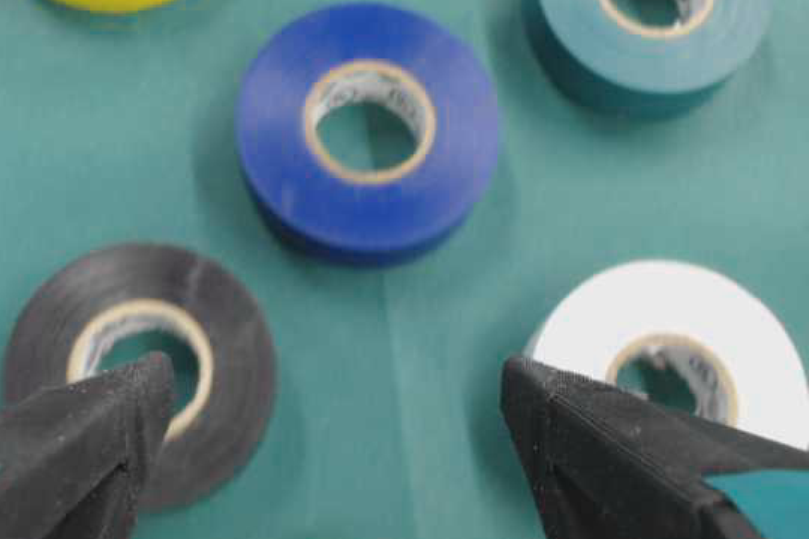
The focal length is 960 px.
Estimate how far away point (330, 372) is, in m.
0.270
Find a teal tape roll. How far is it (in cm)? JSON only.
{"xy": [617, 65], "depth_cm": 27.9}
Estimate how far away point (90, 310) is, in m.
0.252
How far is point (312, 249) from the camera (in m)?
0.271
